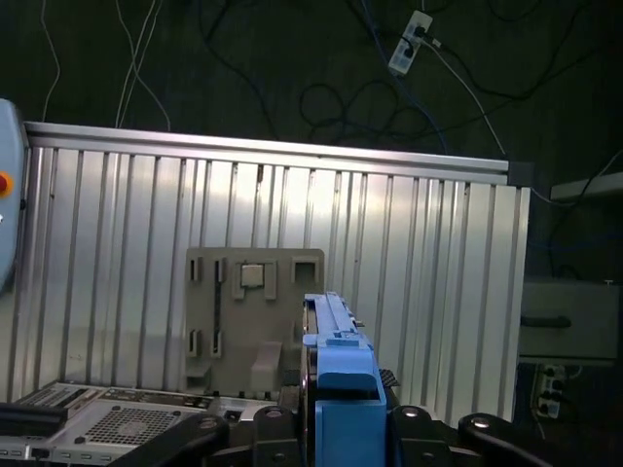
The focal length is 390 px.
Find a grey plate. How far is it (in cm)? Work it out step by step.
Pixel: (254, 311)
Opposite edges: (251, 397), (256, 248)
Size in pixels = sqrt((256 - 251)^2 + (397 - 248)^2) = 149 px
Real size: about 22.8 cm
Depth = focal length * real size / size in pixels = 390 * 22.8 / 149 = 59.7 cm
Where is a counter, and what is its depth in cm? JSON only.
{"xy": [419, 293], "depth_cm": 59.1}
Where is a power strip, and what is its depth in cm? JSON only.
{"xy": [409, 44], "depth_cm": 141.4}
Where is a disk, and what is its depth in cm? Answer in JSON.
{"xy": [338, 374], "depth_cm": 12.2}
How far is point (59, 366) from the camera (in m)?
0.59
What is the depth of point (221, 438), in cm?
10.9
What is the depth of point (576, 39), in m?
1.43
